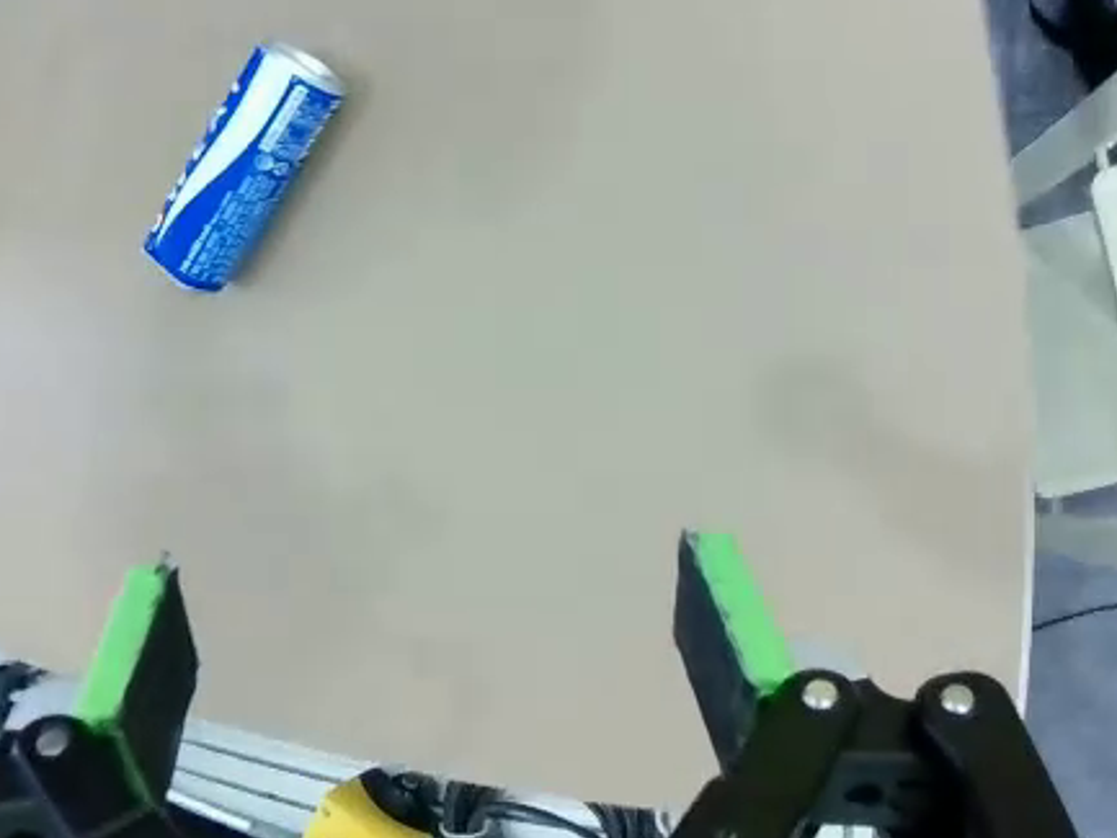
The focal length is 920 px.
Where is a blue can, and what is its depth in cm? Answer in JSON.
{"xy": [243, 163], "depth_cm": 45.4}
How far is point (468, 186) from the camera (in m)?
0.439
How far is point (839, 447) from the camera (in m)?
0.341
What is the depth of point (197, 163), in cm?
46.3
